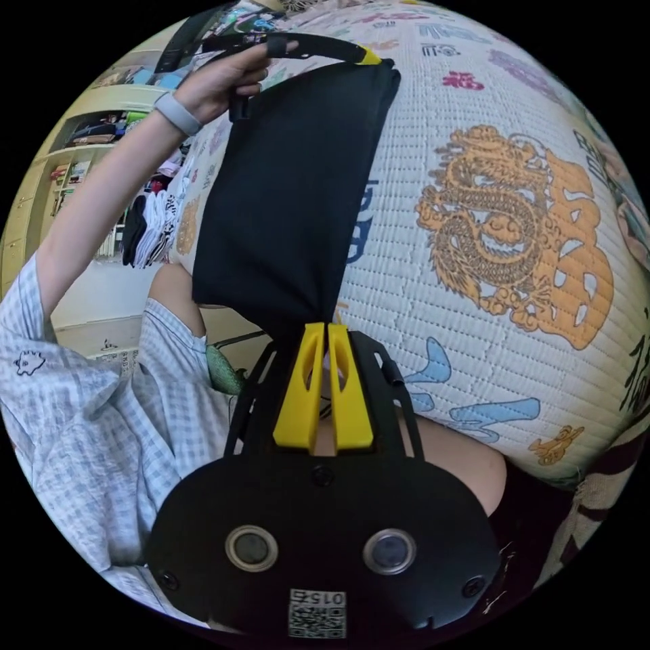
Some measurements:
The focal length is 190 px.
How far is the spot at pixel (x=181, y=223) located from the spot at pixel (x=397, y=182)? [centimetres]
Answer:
58.8 cm
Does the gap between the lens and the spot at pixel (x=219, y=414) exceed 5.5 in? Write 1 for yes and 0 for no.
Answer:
1
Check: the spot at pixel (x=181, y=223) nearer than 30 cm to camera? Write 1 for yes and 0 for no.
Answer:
0
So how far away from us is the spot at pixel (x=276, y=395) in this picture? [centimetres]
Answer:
7.3 cm
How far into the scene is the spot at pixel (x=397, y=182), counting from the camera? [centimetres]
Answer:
10.7 cm
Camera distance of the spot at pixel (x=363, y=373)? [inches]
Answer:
3.3 in
